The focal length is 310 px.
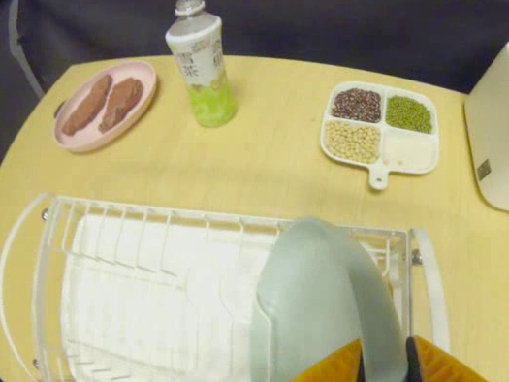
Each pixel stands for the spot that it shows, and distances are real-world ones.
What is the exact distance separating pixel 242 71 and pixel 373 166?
333 millimetres

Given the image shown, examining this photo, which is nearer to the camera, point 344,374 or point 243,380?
point 344,374

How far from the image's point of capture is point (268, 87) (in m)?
0.515

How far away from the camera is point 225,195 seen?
39.1 centimetres

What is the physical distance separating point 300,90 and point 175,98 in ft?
0.726

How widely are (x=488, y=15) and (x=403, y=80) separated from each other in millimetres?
229

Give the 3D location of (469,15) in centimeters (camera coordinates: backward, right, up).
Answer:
(-36.1, 31.0, 36.8)

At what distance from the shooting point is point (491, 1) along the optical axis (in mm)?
314

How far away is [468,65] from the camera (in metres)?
0.451

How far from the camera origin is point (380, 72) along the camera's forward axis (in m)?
0.553

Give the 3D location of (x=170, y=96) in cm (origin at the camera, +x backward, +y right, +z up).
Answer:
(-52.6, -16.8, 18.9)

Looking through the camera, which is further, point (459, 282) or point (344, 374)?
point (459, 282)

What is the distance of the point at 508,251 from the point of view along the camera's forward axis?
306mm

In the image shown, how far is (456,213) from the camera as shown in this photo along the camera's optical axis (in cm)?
34.9

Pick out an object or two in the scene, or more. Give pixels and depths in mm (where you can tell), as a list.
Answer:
- dish rack (149,309): 326 mm
- plate (320,301)
- wooden table (266,166): 412 mm
- bottle (198,62): 344 mm

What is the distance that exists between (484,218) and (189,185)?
0.403 meters

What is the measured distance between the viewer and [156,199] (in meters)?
0.404

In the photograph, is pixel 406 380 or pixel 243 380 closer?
pixel 406 380
